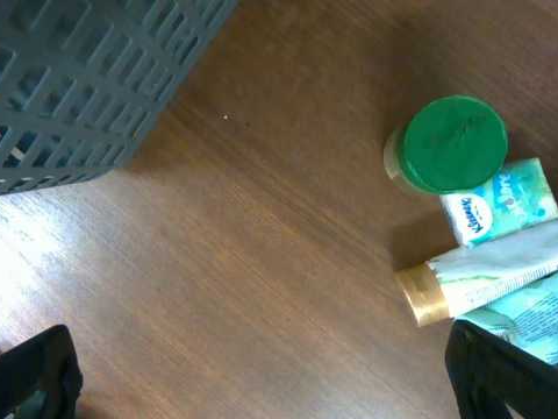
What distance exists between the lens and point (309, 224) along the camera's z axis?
0.353m

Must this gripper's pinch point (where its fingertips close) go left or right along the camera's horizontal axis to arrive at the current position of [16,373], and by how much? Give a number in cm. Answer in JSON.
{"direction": "left", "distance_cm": 4.6}

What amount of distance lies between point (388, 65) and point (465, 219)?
0.150 meters

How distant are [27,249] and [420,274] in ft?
1.274

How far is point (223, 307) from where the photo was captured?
365 mm

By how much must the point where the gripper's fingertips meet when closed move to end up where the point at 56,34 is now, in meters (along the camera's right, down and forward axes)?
(-0.097, -0.114, 0.072)

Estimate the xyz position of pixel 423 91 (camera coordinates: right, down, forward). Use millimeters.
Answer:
(128, -105, 339)

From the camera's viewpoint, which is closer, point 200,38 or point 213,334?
point 200,38

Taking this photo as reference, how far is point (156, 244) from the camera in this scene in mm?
370

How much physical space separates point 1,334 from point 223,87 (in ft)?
1.162

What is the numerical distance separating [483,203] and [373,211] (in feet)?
0.286

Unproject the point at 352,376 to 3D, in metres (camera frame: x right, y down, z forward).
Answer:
(0.069, 0.156, 0.354)

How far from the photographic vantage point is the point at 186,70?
334mm

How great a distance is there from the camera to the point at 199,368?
370 mm

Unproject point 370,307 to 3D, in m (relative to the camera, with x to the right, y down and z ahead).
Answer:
(0.084, 0.090, 0.350)

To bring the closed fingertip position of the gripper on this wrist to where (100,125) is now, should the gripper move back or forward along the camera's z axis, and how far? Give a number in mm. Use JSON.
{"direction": "forward", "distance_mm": 159}

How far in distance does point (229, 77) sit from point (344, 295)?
0.758ft

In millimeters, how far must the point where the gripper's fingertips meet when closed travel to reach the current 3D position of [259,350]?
287

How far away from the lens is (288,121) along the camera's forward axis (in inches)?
13.88

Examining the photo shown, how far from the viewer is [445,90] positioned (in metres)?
0.337

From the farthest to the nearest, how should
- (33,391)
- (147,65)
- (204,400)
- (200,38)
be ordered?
1. (204,400)
2. (200,38)
3. (147,65)
4. (33,391)

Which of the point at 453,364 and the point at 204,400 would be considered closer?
the point at 453,364

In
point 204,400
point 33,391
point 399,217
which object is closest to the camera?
point 33,391

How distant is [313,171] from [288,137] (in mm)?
39

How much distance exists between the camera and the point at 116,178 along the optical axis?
0.372 m

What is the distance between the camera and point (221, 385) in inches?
14.49

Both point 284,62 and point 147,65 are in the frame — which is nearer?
point 147,65
